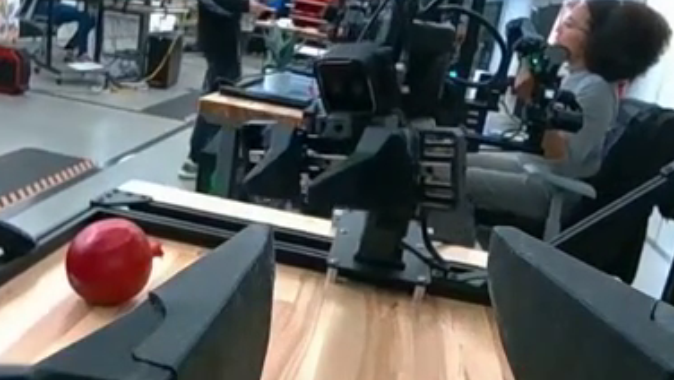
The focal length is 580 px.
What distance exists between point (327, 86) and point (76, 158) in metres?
3.340

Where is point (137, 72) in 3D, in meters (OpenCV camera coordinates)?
(-1.896, -1.117, 5.449)

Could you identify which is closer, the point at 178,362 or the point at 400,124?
the point at 178,362

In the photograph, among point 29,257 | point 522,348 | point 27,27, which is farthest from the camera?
point 27,27

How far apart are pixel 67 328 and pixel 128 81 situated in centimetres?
535.2

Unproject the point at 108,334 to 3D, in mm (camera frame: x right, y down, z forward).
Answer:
(-25, 16, 66)

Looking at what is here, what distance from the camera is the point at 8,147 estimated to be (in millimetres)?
3399

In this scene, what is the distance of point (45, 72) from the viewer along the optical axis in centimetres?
526.4

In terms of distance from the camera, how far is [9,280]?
0.589 m

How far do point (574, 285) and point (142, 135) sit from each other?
13.915 ft

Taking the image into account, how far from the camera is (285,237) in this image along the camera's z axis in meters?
0.785

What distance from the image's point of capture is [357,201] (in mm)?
417

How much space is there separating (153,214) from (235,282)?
73.2 cm

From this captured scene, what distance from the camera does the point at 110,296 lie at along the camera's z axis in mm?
567

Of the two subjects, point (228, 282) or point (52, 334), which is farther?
point (52, 334)

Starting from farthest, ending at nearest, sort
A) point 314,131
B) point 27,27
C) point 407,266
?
point 27,27 → point 407,266 → point 314,131

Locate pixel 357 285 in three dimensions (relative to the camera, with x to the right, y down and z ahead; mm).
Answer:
(25, 115, 711)

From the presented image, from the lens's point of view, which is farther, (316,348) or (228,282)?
(316,348)

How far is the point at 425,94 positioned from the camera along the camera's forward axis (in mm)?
457

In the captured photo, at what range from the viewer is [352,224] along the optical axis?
0.814m

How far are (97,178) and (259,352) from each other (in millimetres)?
3376

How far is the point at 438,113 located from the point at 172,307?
0.407 metres

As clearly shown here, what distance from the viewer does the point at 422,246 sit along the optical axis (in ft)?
2.498
